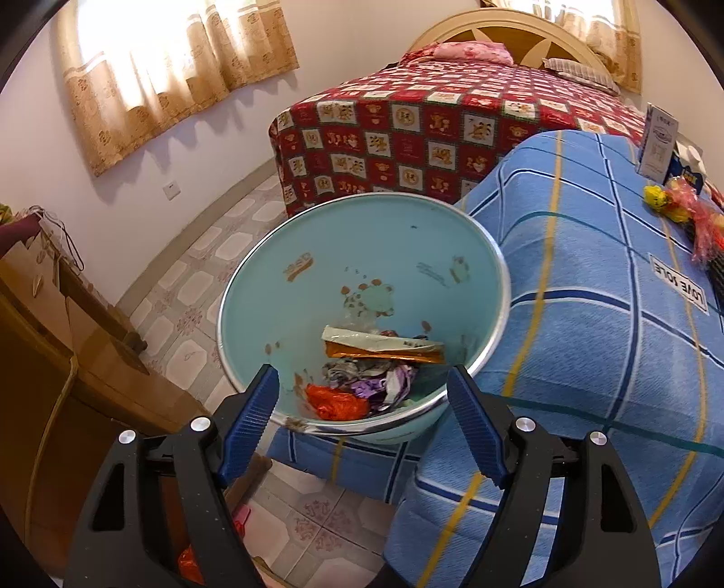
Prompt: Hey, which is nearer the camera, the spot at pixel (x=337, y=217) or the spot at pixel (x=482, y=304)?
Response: spot at pixel (x=482, y=304)

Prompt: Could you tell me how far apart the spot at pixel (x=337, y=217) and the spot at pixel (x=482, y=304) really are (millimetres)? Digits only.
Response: 165

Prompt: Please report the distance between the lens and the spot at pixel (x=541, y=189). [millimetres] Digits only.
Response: 214

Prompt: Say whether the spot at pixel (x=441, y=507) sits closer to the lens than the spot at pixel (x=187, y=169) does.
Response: Yes

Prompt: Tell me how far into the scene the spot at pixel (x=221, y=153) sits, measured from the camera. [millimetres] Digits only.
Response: 1402

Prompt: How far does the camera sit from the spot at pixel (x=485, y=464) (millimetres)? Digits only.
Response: 69

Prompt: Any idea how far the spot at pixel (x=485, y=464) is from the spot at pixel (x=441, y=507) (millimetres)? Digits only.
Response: 119

